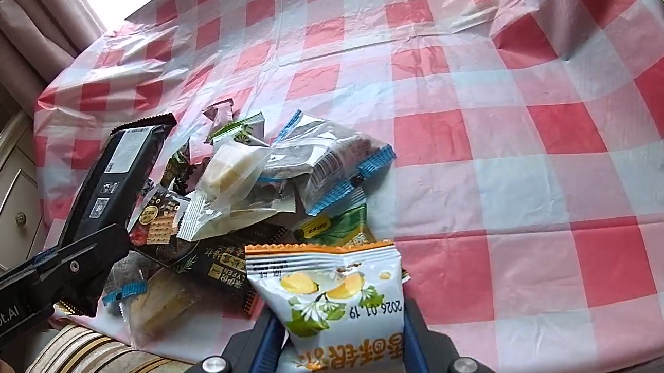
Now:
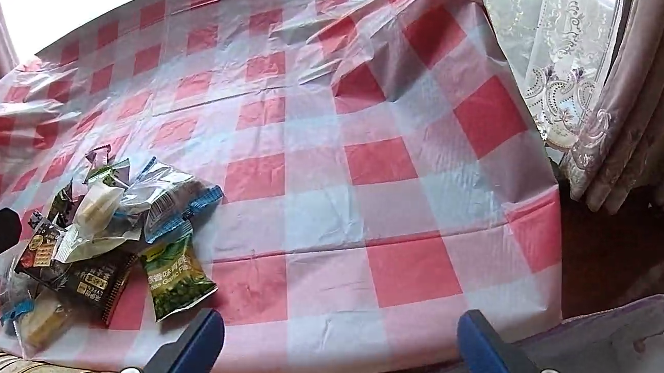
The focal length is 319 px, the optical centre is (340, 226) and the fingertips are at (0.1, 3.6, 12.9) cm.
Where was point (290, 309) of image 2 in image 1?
[497, 306]
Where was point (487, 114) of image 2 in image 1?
out of view
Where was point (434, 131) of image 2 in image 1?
[617, 101]
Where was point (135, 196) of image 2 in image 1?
[282, 156]
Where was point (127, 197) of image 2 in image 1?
[273, 157]
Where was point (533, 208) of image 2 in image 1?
out of view
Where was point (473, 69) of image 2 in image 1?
[652, 37]
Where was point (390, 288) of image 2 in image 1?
[596, 284]
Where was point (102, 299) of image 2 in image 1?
[243, 285]
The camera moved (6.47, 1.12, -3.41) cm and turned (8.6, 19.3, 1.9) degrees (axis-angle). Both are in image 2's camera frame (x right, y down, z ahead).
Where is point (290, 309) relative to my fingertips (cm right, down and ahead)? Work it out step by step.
In image 1: (497, 306)
Lens distortion: too large to triangulate
Estimated depth: about 20.0 cm
Right of the camera: about -3.2 cm
Down from the camera: about 5.4 cm
Offset = (right, down, depth) - fingertips = (-3.2, 5.4, 20.0) - (0.1, 3.6, 12.9) = (-3.3, 1.8, 7.1) cm
Between the fingers? no
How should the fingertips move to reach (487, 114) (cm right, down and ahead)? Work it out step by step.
In image 1: out of view, so can't triangulate
Estimated depth: about 24.7 cm
Right of the camera: about 12.9 cm
Down from the camera: about -9.9 cm
Offset = (right, down, depth) - fingertips = (12.9, -9.9, 24.7) - (0.1, 3.6, 12.9) = (12.8, -13.5, 11.8) cm
Between the fingers? no
